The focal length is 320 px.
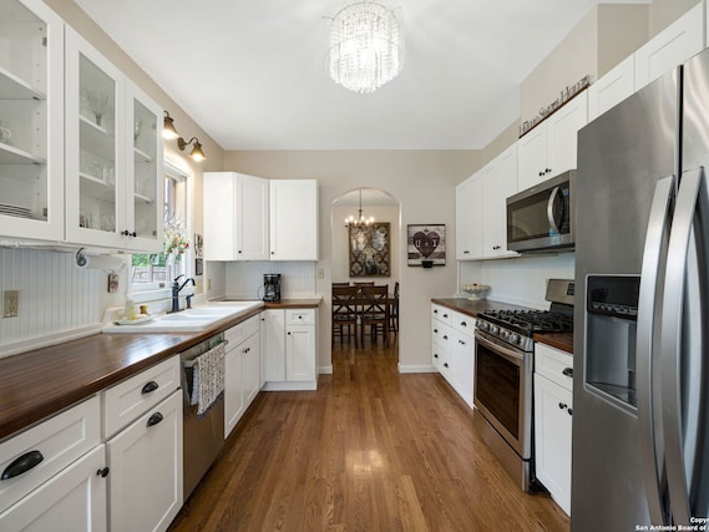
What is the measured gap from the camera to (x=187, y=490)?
5.27 ft

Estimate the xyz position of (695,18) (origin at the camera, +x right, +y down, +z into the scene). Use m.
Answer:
(1.28, -0.93, 1.25)

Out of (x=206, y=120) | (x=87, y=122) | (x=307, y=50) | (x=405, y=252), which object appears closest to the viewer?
(x=87, y=122)

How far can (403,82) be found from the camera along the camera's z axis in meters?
2.49

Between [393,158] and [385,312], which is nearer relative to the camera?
[393,158]

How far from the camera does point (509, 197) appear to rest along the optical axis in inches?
101

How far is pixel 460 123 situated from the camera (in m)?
3.25

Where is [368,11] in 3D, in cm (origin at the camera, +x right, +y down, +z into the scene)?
(7, -132, 166)

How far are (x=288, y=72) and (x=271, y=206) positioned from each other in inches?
59.0

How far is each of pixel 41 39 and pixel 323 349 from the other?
3305 mm

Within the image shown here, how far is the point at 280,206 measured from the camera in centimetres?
355

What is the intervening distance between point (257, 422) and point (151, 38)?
284 centimetres

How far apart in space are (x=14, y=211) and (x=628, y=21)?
3.04 meters

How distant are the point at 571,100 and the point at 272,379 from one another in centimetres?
328

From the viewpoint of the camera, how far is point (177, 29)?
189cm

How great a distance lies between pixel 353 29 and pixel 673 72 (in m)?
1.41

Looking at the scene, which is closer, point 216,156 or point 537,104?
point 537,104

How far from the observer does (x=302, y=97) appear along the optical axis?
8.76 feet

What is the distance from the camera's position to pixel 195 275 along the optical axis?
3097 millimetres

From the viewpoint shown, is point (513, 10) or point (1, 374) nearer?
point (1, 374)

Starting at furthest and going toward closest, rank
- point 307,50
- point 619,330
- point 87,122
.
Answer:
point 307,50 > point 87,122 > point 619,330

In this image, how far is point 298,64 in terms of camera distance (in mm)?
2238

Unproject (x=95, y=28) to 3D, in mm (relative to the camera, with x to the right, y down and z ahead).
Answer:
(-1526, -1398, 1822)
